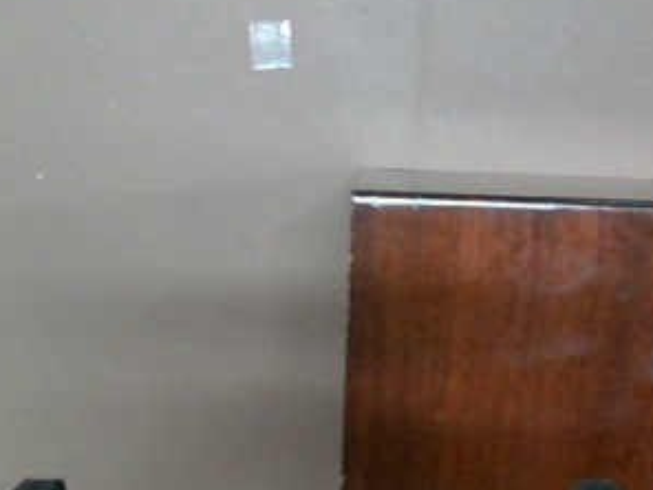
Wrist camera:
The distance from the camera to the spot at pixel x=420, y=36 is 20.6 in.
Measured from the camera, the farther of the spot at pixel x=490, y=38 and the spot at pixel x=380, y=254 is the spot at pixel x=490, y=38.
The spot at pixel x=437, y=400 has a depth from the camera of 13.2 in.
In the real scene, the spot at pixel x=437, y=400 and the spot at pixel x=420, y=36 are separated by 10.5 in, point to point.
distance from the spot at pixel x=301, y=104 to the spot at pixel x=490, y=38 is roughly 4.9 in
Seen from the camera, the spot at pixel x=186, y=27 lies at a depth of 20.8 in.
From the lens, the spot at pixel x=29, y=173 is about 21.5 in away.
